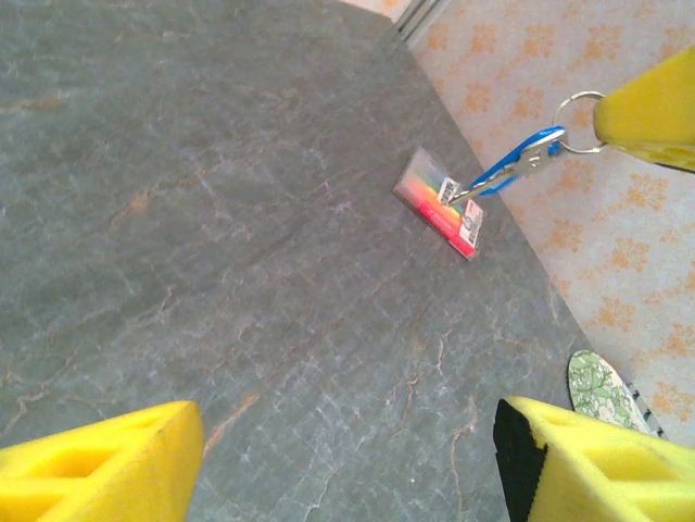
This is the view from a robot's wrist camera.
Input: How far is the point at <476, 121> from me, looking through this camera (centimeters)? Just the number.
Output: 76.1
Input: How far is the point at <97, 96> from me, looking through this camera (centimeters)? Just the number.
Output: 34.4
Input: How far is the point at <182, 335> from me, looking through this camera (centimeters)? Just the number.
Output: 29.5
Input: How far is the point at <502, 285> from me, looking through this camera (centimeters)? Just the number.
Output: 56.8
Input: How far is the point at <41, 361> from me, looking through this camera (centimeters)? Just the number.
Output: 24.2
